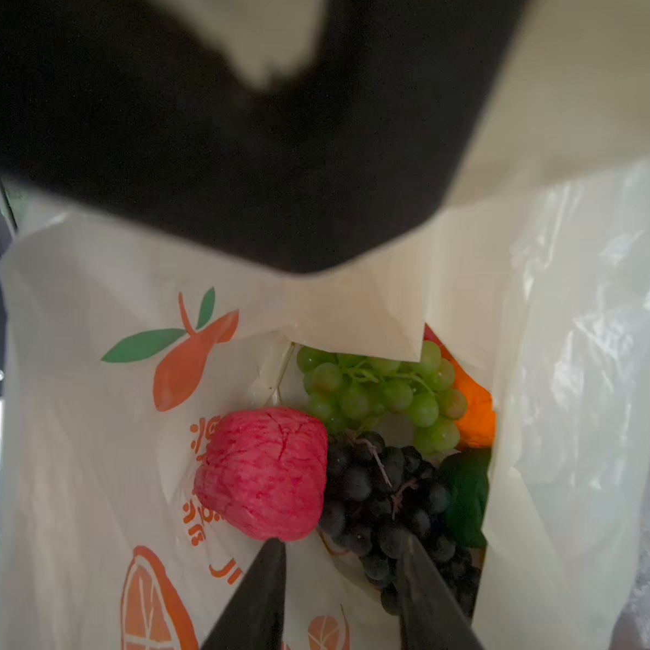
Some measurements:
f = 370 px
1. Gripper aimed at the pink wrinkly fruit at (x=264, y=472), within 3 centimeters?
nope
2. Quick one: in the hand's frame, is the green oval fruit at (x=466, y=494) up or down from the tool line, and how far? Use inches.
The up/down offset of the green oval fruit at (x=466, y=494) from the tool axis, in the tool frame, is 3.6 inches down.
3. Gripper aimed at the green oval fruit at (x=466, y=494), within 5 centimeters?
nope
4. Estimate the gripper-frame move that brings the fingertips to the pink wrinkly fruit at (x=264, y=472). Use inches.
The gripper should go 1.4 inches left, 1.8 inches down and 2.7 inches forward.
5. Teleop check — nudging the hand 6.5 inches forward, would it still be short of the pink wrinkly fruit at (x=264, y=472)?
nope
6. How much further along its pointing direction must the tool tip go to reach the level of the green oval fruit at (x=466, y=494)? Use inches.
Around 3.9 inches forward.
